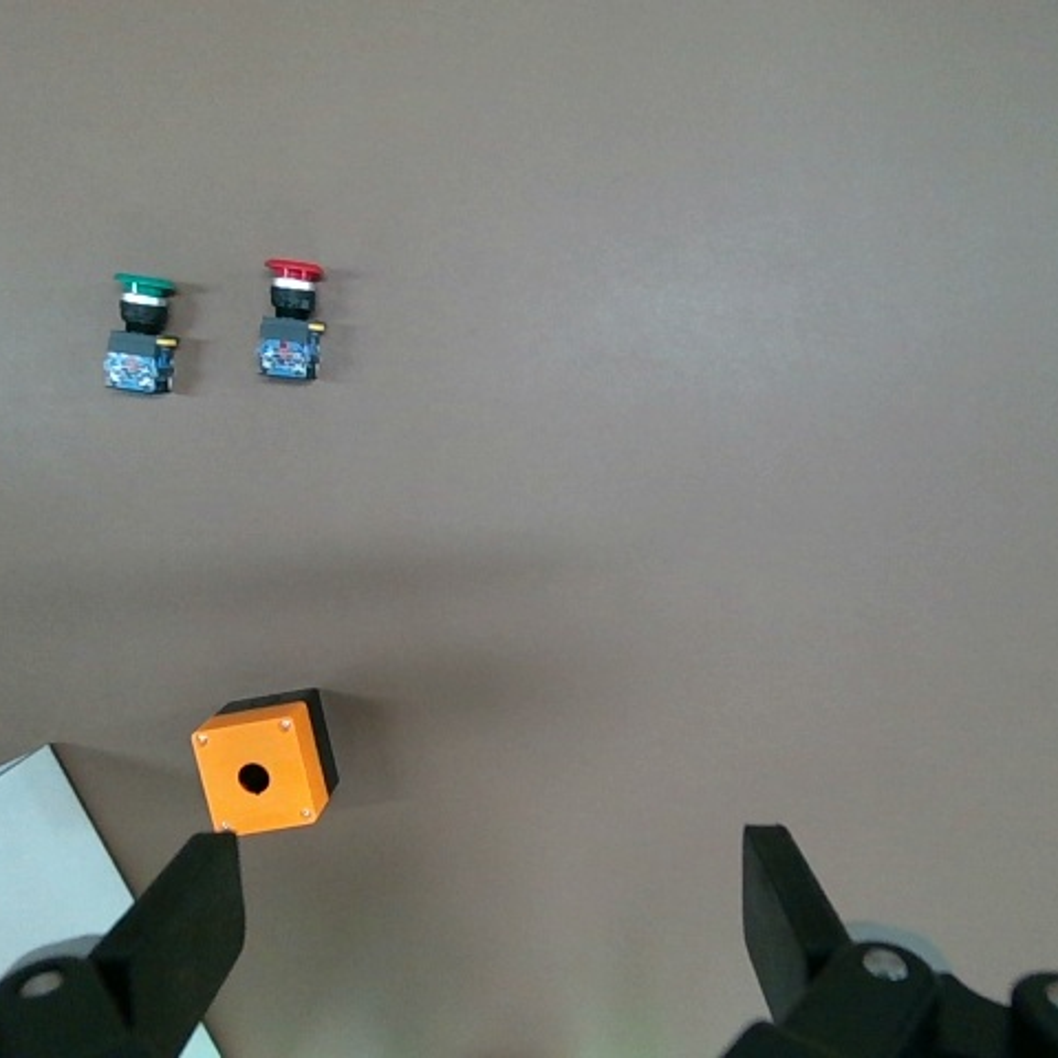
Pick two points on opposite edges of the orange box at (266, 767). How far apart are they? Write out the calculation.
True size ≈ 9.1 cm
Edges: (251, 700), (280, 827)
Apparent size = √((280 − 251)² + (827 − 700)²) = 130 px
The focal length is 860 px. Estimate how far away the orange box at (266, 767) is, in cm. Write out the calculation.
Depth = focal length × true size / apparent size = 860 × 9.1 / 130 = 60.2 cm
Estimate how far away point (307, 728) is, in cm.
59.9
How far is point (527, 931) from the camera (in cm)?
66.3
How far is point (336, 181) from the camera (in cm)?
58.6
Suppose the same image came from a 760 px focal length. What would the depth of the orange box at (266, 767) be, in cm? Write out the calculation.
Depth = focal length × true size / apparent size = 760 × 9.1 / 130 = 53.2 cm
